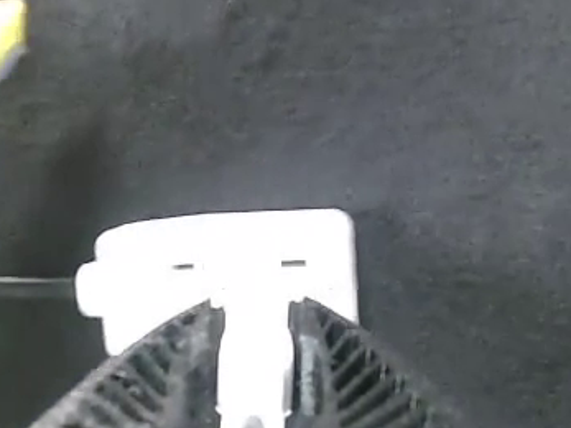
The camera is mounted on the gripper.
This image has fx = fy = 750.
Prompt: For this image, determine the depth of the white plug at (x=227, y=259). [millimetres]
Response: 144

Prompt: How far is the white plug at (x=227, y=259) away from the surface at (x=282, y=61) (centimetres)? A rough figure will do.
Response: 4

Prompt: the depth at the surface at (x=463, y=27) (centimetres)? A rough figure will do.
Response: 15

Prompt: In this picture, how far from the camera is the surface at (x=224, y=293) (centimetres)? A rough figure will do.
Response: 14

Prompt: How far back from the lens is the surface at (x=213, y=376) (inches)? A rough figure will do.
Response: 5

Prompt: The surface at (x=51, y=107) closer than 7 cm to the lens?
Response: no

